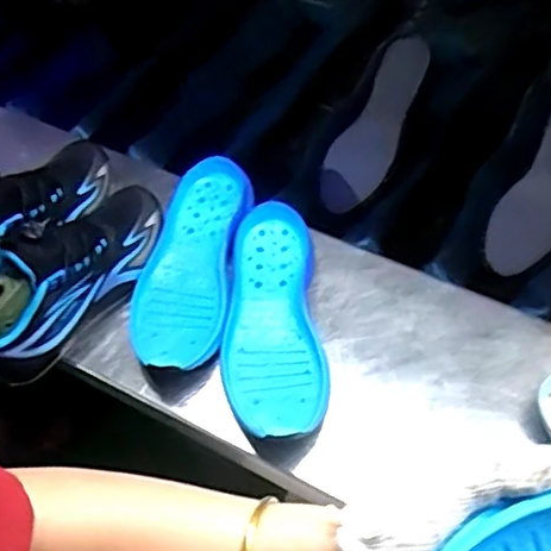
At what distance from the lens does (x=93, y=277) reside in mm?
632

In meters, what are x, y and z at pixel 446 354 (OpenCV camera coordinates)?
(0.152, 0.071, 0.615)

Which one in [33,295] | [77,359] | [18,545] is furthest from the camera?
[77,359]

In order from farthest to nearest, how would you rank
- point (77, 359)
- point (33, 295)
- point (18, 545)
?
point (77, 359)
point (33, 295)
point (18, 545)

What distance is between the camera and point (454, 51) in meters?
0.938

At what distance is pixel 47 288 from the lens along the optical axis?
0.588 meters

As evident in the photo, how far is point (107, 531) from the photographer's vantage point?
329 millimetres

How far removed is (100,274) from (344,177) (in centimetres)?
30.2

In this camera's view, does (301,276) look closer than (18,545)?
No

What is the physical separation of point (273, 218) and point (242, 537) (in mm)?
391

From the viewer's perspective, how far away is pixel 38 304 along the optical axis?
1.928 feet

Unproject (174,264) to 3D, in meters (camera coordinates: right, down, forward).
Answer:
(-0.097, -0.009, 0.669)

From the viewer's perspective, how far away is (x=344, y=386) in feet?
1.991

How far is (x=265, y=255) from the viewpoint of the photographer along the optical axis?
2.182 feet

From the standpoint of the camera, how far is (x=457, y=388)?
0.592 m

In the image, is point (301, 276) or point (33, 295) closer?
point (33, 295)

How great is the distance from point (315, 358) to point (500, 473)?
1.025 ft

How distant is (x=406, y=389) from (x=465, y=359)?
0.203ft

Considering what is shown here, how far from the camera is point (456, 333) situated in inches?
24.66

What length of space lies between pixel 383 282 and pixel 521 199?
0.193m

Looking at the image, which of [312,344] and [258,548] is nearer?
[258,548]

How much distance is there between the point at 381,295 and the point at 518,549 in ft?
1.217

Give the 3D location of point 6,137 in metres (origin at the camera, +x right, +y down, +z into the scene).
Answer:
(-0.316, -0.160, 0.840)
